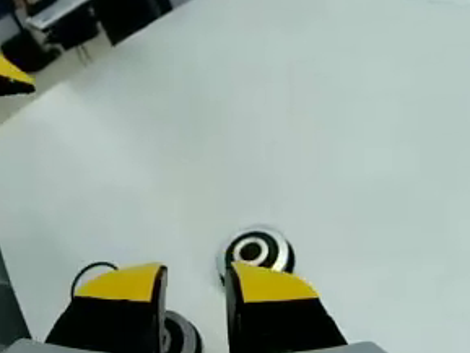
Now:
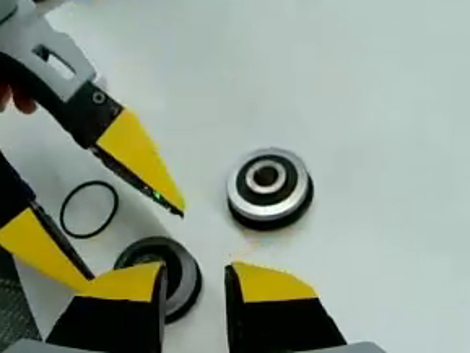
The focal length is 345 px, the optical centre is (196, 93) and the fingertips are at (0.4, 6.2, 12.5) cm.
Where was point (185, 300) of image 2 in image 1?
out of view
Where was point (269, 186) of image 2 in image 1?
[253, 259]
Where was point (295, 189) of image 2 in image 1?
[277, 259]
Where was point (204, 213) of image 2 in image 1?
[199, 287]
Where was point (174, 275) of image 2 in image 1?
[177, 341]
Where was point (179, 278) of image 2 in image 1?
[181, 344]
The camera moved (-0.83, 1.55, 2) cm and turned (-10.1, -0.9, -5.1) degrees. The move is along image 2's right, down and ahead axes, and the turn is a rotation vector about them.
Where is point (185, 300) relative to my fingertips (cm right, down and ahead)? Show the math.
Match in image 1: out of view, so can't triangulate
Depth ≈ 13.1 cm
Right of the camera ≈ -0.5 cm
Down from the camera ≈ 9.0 cm
From the fingertips = (right, down, depth) - fingertips = (-0.5, 9.0, 13.1) - (0.4, 6.2, 12.5) = (-0.9, 2.8, 0.6) cm
If I closed now, would that point be between the fingertips? no
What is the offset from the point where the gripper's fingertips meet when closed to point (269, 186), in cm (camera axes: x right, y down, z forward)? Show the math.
Match in image 1: (253, 259)
Lens distortion: too large to triangulate
Depth ≈ 16.0 cm
Right of the camera ≈ 3.5 cm
Down from the camera ≈ 4.5 cm
From the fingertips = (right, down, depth) - fingertips = (3.5, 4.5, 16.0) - (0.4, 6.2, 12.5) = (3.1, -1.7, 3.5) cm
If I closed now, would that point be between the fingertips? no
